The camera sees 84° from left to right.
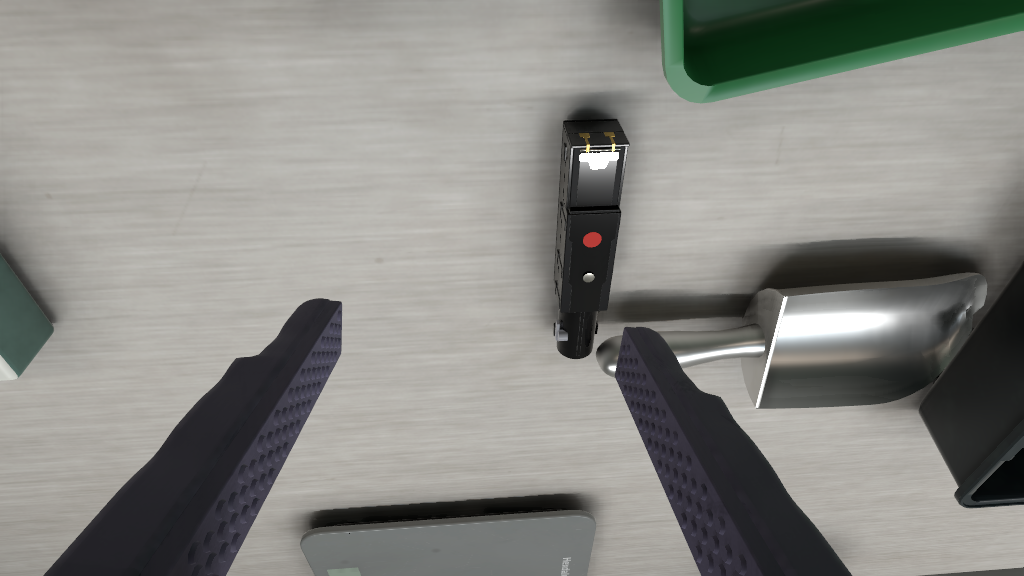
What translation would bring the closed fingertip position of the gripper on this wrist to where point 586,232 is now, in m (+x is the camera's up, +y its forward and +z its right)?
(0.039, 0.076, 0.040)

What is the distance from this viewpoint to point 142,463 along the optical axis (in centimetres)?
36.7

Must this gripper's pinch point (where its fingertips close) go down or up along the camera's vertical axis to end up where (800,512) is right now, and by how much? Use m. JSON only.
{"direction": "down", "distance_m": 0.023}

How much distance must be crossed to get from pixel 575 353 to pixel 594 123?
119 millimetres

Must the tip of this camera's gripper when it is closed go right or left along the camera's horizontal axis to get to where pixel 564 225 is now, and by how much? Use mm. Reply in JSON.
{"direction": "right", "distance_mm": 31}

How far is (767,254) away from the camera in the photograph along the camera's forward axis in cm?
29.2

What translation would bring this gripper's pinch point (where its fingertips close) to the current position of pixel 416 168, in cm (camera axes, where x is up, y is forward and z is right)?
(6.7, 7.9, -3.3)

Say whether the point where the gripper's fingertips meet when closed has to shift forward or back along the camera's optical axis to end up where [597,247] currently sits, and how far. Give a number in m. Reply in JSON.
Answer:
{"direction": "forward", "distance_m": 0.081}

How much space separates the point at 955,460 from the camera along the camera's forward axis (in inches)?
13.74

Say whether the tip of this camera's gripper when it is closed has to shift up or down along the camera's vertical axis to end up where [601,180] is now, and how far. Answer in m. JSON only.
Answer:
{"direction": "up", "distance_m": 0.059}

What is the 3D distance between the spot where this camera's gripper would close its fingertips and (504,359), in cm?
16.3

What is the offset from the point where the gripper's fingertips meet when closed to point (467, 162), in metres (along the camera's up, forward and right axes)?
(0.069, 0.079, -0.011)

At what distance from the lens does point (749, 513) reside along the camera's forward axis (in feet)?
0.313

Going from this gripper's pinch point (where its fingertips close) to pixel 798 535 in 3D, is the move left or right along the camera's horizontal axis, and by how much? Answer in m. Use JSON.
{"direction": "right", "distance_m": 0.054}

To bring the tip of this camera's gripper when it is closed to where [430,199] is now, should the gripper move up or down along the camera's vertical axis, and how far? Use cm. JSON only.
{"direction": "up", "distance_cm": 5.5}

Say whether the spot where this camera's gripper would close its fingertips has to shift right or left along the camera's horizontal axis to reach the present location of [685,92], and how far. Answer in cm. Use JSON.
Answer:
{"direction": "right", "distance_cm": 6.8}

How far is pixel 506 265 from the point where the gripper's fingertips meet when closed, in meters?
0.120

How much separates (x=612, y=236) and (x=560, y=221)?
26 millimetres

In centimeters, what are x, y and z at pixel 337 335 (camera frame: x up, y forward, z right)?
(-1.3, 15.9, -4.9)

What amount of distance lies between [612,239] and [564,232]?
21 millimetres
